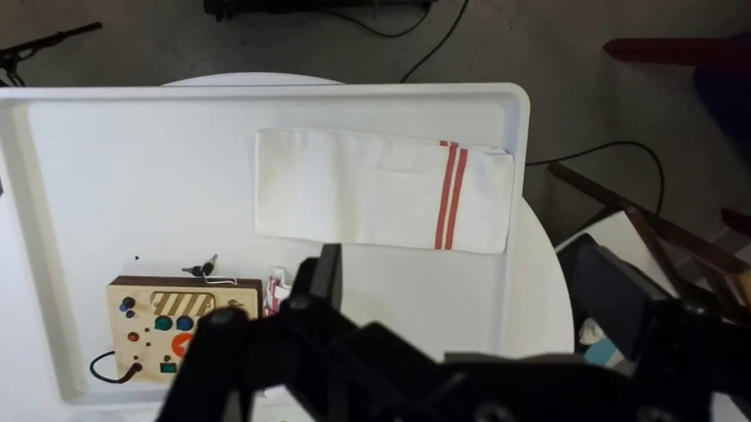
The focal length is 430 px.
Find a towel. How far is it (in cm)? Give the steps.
Location: (375, 191)
Edges: (254, 180), (510, 198)
Apparent size = sqrt((510 - 254)^2 + (198 - 180)^2) = 257 px
Actual size ≈ 33.2 cm
Distance from the camera = focal length * actual size / apparent size = 430 * 33.2 / 257 = 55.5 cm
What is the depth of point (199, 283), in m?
0.583
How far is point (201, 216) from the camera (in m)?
0.572
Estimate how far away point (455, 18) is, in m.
1.221
